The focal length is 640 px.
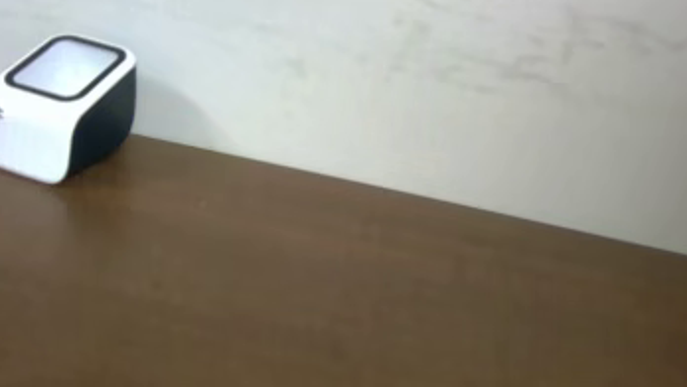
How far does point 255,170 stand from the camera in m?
0.612

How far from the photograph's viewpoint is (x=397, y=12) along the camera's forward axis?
57.6 centimetres

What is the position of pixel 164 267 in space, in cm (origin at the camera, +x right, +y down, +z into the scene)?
(-12.4, 5.1, 43.6)

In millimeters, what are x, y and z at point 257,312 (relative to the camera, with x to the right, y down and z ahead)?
(-56, 78, 412)

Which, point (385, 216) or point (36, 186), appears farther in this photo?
point (385, 216)

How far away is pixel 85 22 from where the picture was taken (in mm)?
597

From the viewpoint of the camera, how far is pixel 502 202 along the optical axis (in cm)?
63.9

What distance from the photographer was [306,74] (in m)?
0.602

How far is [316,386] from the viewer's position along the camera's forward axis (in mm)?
360

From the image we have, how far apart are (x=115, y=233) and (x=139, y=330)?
115 millimetres

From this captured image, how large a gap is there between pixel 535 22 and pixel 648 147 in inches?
6.29

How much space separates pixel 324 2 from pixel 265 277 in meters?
0.262

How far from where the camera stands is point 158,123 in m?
0.631

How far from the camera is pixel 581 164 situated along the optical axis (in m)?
0.620

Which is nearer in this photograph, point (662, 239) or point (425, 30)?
point (425, 30)

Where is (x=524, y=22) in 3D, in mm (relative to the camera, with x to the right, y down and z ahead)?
(155, -146, 574)

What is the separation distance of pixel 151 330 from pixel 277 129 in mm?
295

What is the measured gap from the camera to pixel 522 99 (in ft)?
1.965

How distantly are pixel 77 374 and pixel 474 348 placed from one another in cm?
24.9

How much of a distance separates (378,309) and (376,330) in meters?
0.025

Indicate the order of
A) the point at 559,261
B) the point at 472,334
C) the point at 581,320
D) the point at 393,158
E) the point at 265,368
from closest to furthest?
the point at 265,368 → the point at 472,334 → the point at 581,320 → the point at 559,261 → the point at 393,158

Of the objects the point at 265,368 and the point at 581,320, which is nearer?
the point at 265,368

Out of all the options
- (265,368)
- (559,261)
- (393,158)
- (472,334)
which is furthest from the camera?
(393,158)
